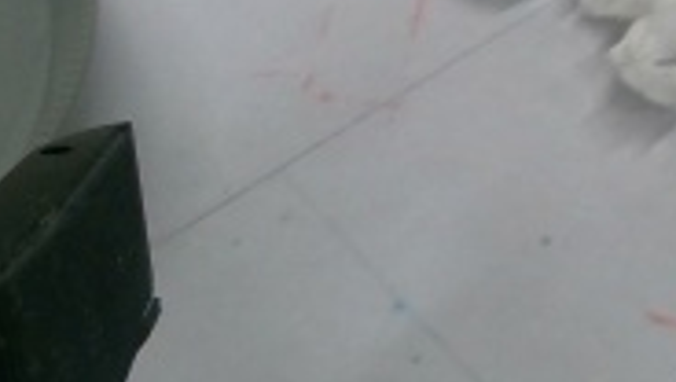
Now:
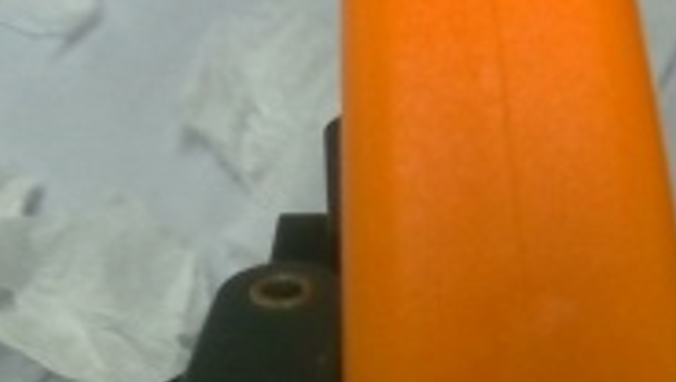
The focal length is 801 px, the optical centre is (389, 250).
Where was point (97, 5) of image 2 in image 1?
out of view
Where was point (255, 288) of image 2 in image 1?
on the gripper
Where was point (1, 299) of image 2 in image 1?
out of view
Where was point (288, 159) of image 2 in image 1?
out of view
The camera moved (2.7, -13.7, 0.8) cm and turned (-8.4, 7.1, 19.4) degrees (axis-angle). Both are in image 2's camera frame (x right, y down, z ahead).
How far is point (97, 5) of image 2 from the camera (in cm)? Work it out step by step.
Match in image 1: out of view, so can't triangulate
Estimated depth ≈ 23.5 cm
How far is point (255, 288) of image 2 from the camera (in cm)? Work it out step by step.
Match in image 1: it moves with the camera, so can't triangulate
Estimated depth ≈ 8.8 cm
